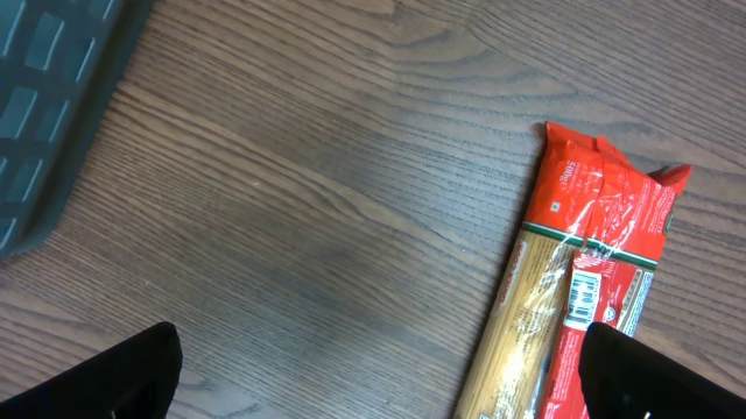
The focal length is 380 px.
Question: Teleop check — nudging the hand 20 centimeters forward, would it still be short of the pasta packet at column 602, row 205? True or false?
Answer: False

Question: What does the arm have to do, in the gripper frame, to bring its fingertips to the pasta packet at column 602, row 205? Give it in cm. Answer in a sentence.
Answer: It's 13.1 centimeters to the right, 2.0 centimeters down and 12.5 centimeters forward.

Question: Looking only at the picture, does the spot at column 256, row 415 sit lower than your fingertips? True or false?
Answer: True.

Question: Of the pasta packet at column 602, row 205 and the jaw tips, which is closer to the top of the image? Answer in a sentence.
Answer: The pasta packet at column 602, row 205 is closer to the top edge than the jaw tips.

